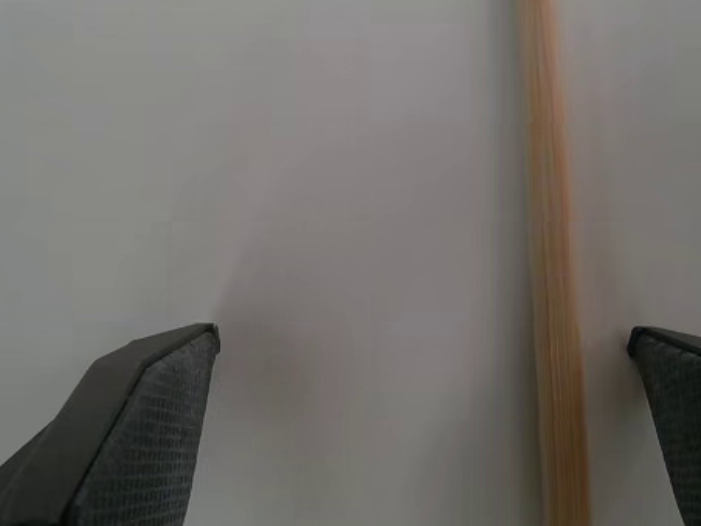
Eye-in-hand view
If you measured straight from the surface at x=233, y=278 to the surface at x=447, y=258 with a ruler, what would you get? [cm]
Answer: Roughly 4 cm.
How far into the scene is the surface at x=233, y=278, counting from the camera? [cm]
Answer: The camera is 11 cm from the surface at x=233, y=278.
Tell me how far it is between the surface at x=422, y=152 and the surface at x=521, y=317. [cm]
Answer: 3 cm
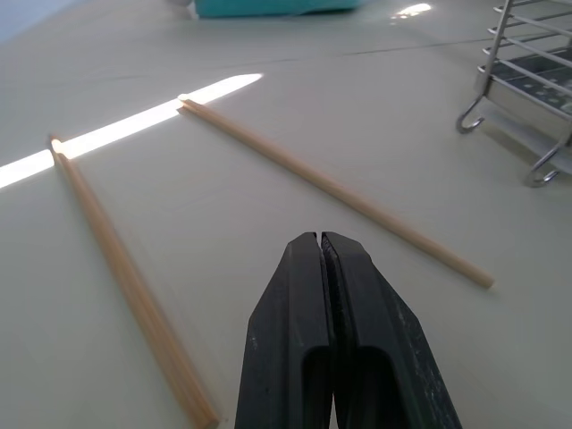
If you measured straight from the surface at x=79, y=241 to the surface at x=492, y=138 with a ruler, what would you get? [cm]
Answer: Roughly 23 cm.
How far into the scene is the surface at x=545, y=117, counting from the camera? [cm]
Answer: The camera is 16 cm from the surface at x=545, y=117.
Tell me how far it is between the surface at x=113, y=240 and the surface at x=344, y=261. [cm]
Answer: 13 cm
